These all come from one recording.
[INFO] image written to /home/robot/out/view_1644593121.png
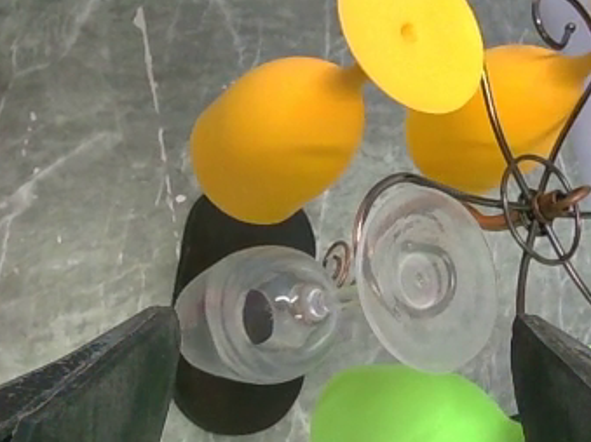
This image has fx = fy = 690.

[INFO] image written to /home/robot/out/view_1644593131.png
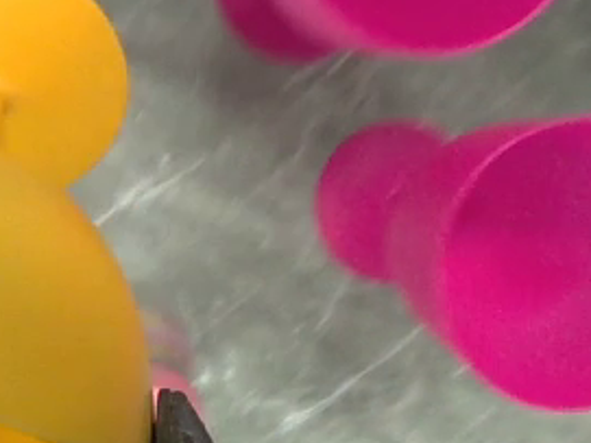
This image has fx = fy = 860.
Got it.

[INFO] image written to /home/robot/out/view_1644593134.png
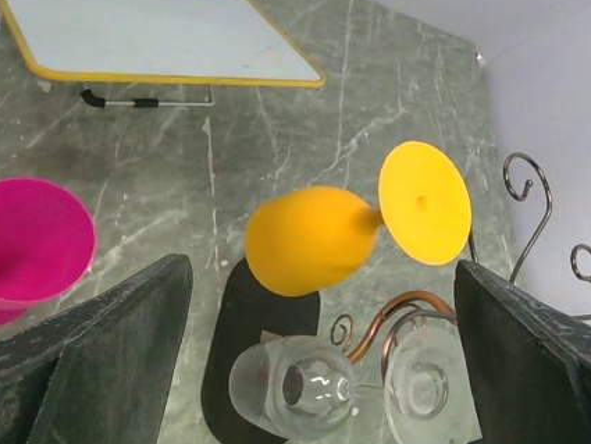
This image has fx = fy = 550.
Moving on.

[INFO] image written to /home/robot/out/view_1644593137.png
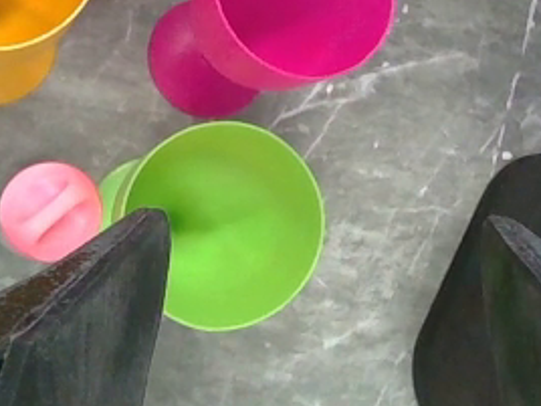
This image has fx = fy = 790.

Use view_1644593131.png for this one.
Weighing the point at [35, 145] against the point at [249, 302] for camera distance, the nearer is the point at [35, 145].
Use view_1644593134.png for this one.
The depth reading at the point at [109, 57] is 462 millimetres.
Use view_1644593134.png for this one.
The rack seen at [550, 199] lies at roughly 962 millimetres from the camera.
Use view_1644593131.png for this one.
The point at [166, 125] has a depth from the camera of 382 millimetres.
